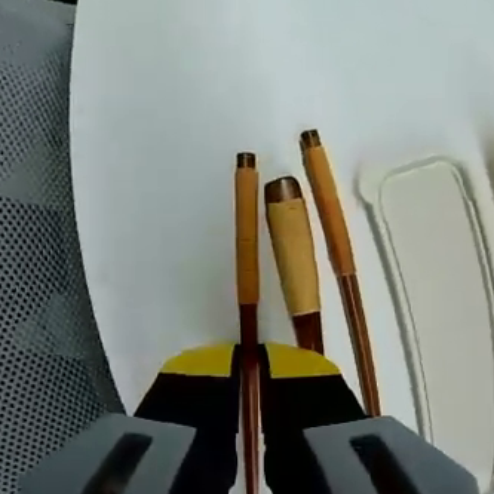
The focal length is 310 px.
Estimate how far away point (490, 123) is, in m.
0.129
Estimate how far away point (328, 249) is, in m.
0.123
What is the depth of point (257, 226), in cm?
12.4
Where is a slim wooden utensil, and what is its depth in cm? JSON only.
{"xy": [290, 227], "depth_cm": 12.1}
